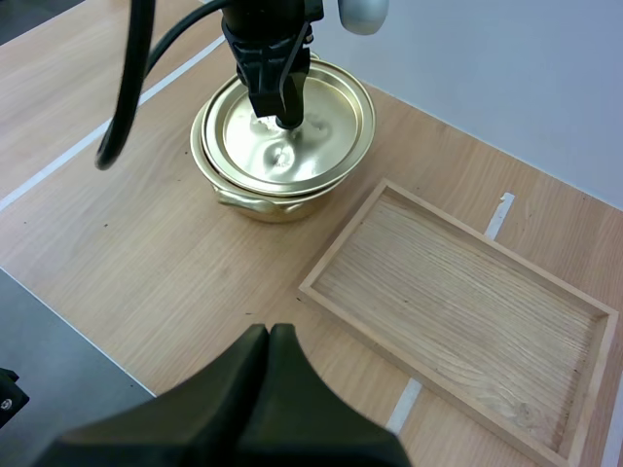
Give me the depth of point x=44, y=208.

It's about 15.5 inches away.

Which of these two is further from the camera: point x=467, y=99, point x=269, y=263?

Point x=467, y=99.

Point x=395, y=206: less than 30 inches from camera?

Yes

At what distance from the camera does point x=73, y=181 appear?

16.3 inches from the camera.

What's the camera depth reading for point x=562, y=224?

It's roughly 16.8 inches from the lens.

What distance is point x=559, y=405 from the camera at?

12.9 inches from the camera.

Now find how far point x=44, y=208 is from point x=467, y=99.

I'd say 19.4 inches.

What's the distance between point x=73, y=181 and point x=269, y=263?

Approximately 9.4 inches.

